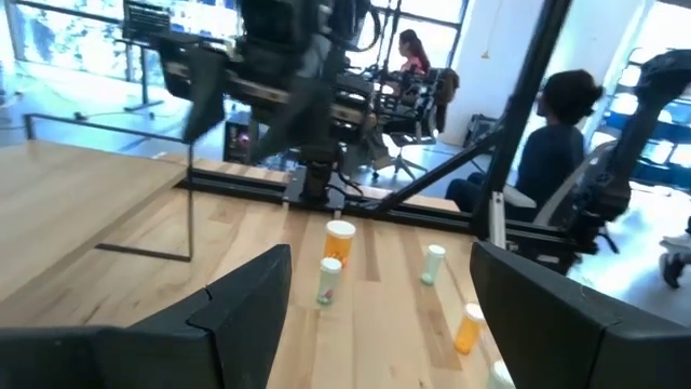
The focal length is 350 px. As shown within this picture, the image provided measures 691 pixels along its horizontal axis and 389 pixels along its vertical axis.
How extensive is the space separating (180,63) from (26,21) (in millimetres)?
5085

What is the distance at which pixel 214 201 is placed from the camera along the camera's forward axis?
2.263ft

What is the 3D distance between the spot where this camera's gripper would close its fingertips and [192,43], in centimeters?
25.2

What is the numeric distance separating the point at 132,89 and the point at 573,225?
187.80 inches

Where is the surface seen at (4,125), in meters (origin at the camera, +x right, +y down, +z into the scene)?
(-2.805, -0.589, 2.826)

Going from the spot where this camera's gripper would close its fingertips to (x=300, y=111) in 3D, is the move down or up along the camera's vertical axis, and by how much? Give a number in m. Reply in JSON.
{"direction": "up", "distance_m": 0.086}

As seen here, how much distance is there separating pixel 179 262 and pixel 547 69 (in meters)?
0.72

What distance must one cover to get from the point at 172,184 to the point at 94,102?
173.83 inches

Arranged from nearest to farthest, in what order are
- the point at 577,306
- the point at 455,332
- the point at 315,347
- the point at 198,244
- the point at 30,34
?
the point at 577,306
the point at 315,347
the point at 455,332
the point at 198,244
the point at 30,34

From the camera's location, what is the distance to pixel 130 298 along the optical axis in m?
0.42

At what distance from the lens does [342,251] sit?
0.54 m

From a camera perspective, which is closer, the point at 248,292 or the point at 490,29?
the point at 248,292

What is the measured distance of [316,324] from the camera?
0.44 metres

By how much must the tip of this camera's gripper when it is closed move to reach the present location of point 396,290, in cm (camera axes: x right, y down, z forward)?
(6.3, 12.2, 42.7)

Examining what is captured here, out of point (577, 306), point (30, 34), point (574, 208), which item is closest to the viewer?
point (577, 306)

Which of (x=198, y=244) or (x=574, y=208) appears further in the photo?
(x=574, y=208)

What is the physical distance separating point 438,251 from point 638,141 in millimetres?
490

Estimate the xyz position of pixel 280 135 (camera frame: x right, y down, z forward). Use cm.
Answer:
(-5.2, -4.7, 26.3)

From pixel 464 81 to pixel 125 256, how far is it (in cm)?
449.8

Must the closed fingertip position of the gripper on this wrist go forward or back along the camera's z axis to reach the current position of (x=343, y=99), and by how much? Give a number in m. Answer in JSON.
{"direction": "forward", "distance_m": 0.182}

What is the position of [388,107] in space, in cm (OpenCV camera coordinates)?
(27.4, -63.3, 244.8)

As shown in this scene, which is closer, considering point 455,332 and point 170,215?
point 455,332

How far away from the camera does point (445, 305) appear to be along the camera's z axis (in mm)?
524

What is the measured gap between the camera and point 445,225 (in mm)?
763

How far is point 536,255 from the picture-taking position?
79.8cm

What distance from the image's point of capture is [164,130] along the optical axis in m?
3.46

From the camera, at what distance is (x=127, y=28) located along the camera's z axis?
3.60 meters
